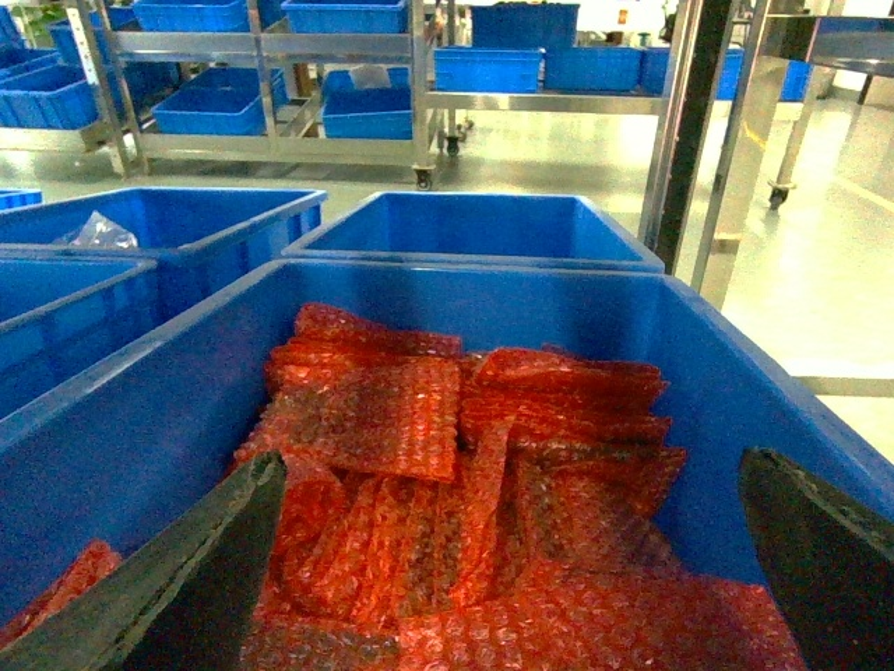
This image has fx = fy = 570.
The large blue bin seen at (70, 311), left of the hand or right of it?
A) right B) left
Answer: B)
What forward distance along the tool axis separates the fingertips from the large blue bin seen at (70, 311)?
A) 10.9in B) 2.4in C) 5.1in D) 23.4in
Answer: A)
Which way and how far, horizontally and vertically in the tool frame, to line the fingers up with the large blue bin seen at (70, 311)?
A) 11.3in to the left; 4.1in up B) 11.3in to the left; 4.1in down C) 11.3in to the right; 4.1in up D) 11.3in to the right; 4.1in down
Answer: B)
